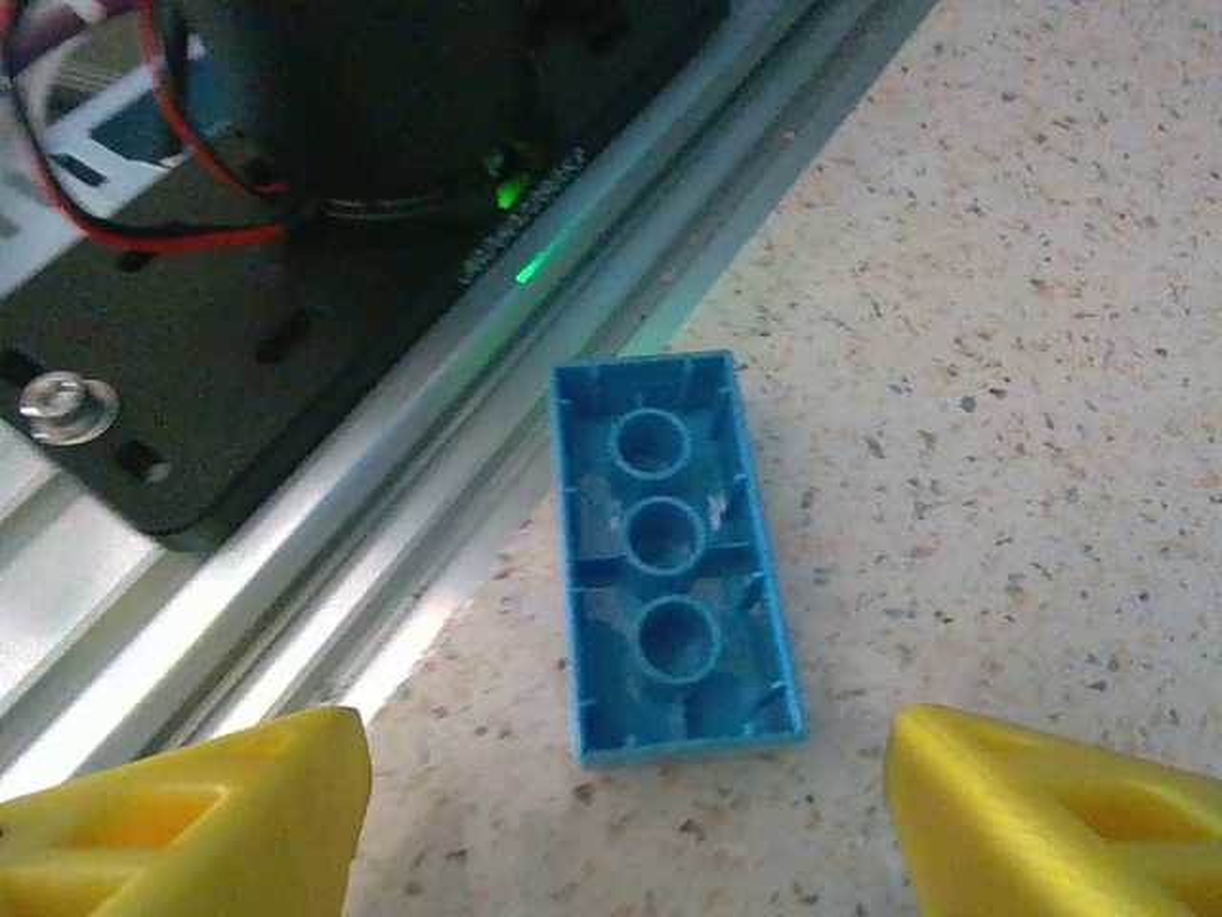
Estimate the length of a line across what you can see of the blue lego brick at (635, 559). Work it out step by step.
Real size ≈ 3.1 cm
Opposite edges: (564, 567), (768, 545)
Size in the image = √((768 - 564)² + (567 - 545)²) = 205 px
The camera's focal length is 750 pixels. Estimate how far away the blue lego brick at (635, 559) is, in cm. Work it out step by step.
Depth = focal length · real size / size in the image = 750 · 3.1 / 205 = 11.3 cm
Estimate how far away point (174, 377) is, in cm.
14.2
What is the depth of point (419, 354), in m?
0.156
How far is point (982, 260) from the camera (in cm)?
16.9
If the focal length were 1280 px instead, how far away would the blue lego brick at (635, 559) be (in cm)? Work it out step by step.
Depth = focal length · real size / size in the image = 1280 · 3.1 / 205 = 19.4 cm
